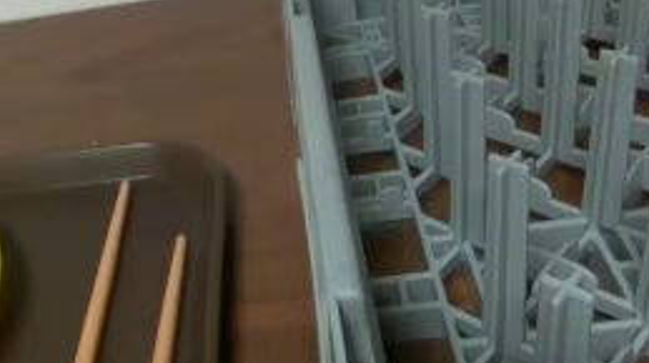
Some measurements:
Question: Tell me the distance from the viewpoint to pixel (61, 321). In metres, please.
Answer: Approximately 0.335 m

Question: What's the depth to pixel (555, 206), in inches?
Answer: Approximately 13.7 in

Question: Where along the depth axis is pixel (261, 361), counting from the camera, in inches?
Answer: Approximately 12.3 in

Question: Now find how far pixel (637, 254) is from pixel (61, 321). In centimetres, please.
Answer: Approximately 23.0 cm

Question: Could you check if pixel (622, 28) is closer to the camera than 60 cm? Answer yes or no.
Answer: Yes

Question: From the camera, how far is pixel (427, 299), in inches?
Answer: Approximately 12.6 in

